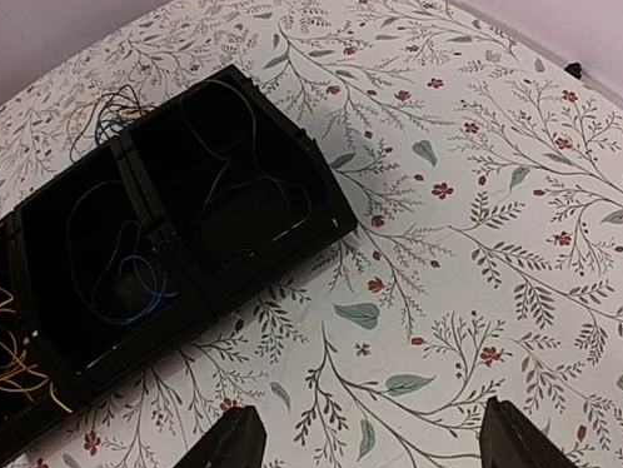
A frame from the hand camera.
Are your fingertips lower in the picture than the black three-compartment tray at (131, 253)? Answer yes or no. yes
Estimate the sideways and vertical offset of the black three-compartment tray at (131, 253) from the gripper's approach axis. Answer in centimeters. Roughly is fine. 20 to the left / 9 down
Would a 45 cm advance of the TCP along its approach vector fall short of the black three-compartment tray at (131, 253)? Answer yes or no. no
